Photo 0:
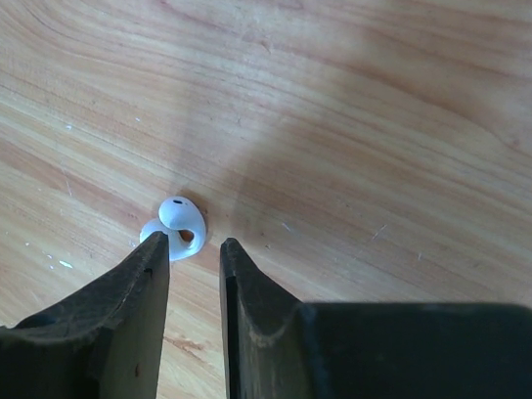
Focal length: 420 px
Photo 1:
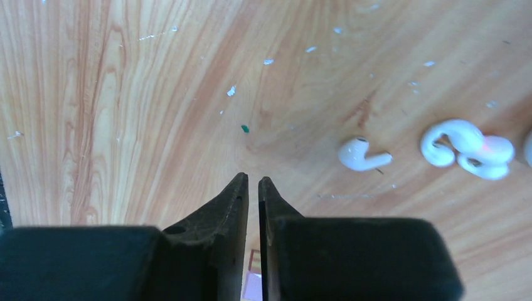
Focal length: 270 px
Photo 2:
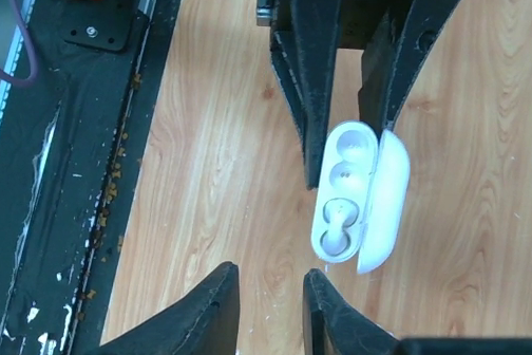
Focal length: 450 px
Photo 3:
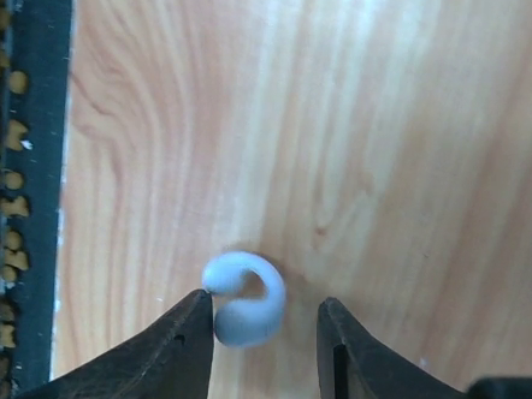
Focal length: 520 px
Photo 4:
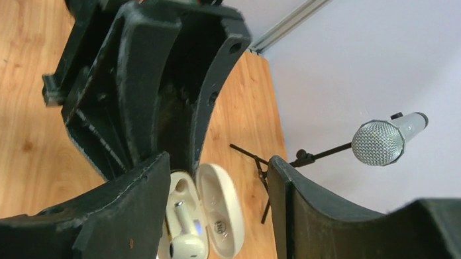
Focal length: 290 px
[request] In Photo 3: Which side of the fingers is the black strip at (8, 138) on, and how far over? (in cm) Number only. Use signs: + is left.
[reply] 8.8
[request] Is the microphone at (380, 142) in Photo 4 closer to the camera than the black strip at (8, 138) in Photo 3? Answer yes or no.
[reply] No.
